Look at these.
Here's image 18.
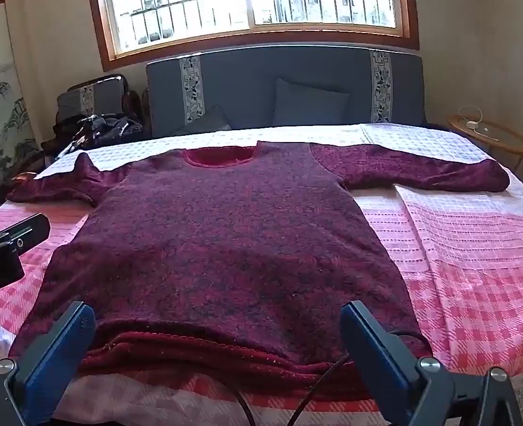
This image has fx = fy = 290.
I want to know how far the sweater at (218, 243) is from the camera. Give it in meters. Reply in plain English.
The distance between the camera and the sweater at (218, 243) comes out to 0.322 metres.

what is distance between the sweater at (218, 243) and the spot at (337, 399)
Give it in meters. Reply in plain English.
The direct distance between the sweater at (218, 243) and the spot at (337, 399) works out to 0.205 metres.

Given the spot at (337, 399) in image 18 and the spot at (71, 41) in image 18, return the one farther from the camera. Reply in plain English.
As for the spot at (337, 399) in image 18 and the spot at (71, 41) in image 18, the farther away is the spot at (71, 41) in image 18.

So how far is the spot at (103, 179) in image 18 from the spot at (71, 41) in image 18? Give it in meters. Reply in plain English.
The Euclidean distance from the spot at (103, 179) in image 18 to the spot at (71, 41) in image 18 measures 1.598 metres.

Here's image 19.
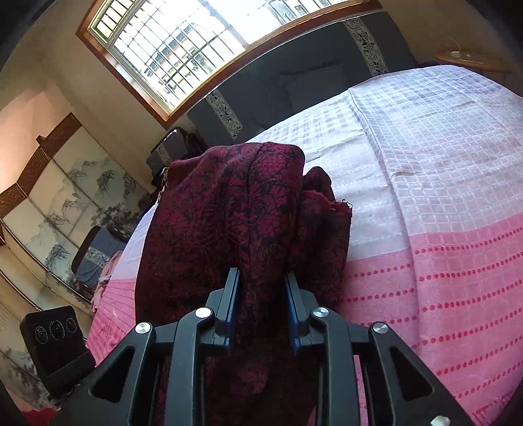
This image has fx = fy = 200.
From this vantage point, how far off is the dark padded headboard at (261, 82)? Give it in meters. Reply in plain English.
The scene depth at the dark padded headboard at (261, 82) is 0.976 metres.

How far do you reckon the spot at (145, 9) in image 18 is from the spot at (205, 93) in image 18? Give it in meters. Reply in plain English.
The Euclidean distance from the spot at (145, 9) in image 18 to the spot at (205, 93) in image 18 measures 0.845 metres.

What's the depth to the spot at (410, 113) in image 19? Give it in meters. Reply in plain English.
The camera sees the spot at (410, 113) in image 19 at a depth of 0.203 metres.

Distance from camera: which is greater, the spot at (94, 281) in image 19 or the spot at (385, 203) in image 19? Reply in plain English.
In terms of distance to the camera, between the spot at (94, 281) in image 19 and the spot at (385, 203) in image 19 the larger belongs to the spot at (94, 281) in image 19.

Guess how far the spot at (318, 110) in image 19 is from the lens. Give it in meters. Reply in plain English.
The camera is separated from the spot at (318, 110) in image 19 by 0.388 metres.

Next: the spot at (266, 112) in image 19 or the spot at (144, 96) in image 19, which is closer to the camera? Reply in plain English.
Between the spot at (266, 112) in image 19 and the spot at (144, 96) in image 19, the lens is nearest to the spot at (266, 112) in image 19.

